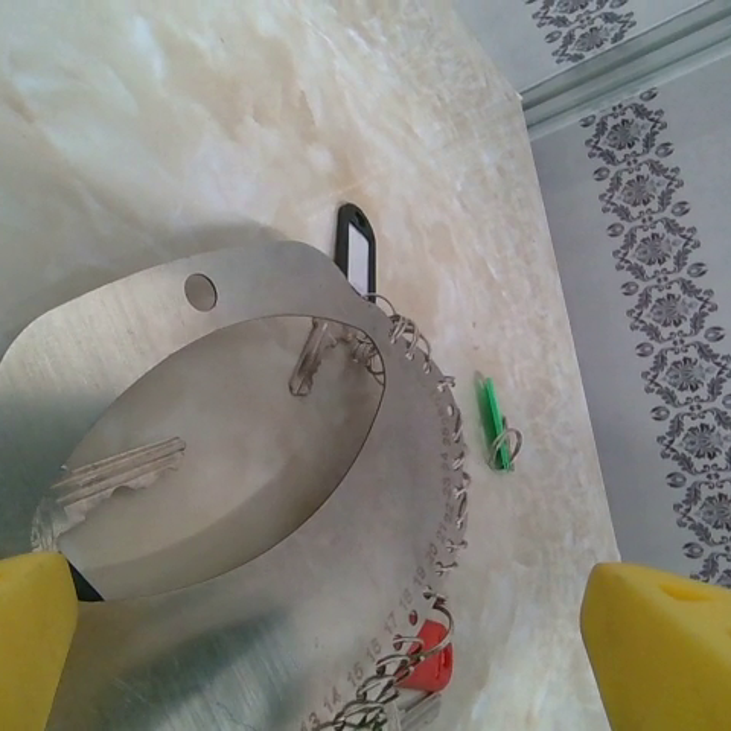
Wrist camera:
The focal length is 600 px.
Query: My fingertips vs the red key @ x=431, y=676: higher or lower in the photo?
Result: The fingertips are higher in the photo.
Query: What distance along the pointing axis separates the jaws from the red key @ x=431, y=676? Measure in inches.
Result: 2.1 inches ahead.
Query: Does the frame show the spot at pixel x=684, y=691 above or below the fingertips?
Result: In the frame, the spot at pixel x=684, y=691 is below the fingertips.
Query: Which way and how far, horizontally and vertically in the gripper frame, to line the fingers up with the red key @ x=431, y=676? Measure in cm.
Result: Move 3.2 centimetres right and 9.0 centimetres down.
